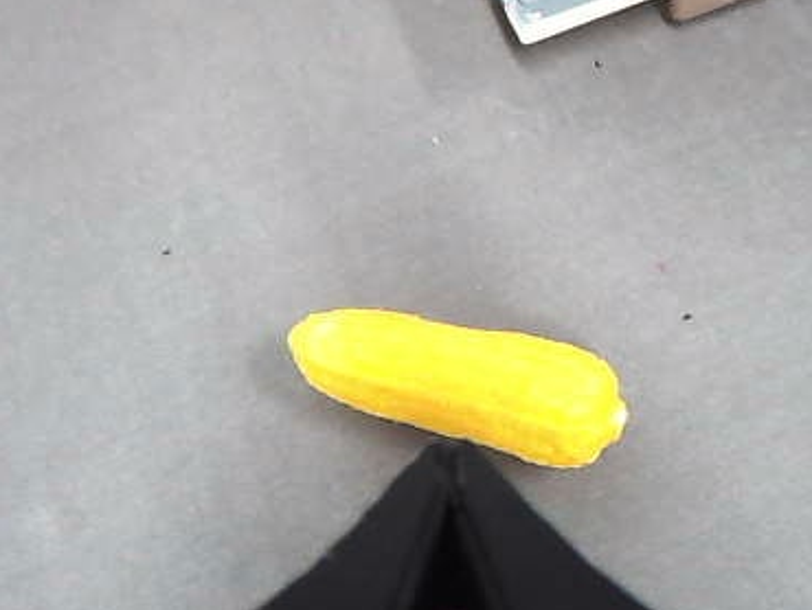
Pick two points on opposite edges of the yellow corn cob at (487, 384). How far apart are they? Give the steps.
Physical size ≈ 13.0 cm
Endpoints: (298, 327), (624, 425)
Apparent size = √((624 - 298)² + (425 - 327)²) = 340 px
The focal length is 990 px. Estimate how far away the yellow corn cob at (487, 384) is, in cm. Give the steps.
Depth = focal length × physical size / apparent size = 990 × 13.0 / 340 = 37.9 cm
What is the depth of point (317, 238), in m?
0.443
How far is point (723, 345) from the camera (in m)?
0.391
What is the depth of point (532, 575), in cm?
9.3
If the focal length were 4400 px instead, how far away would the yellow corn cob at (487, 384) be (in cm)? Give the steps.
Depth = focal length × physical size / apparent size = 4400 × 13.0 / 340 = 168.2 cm
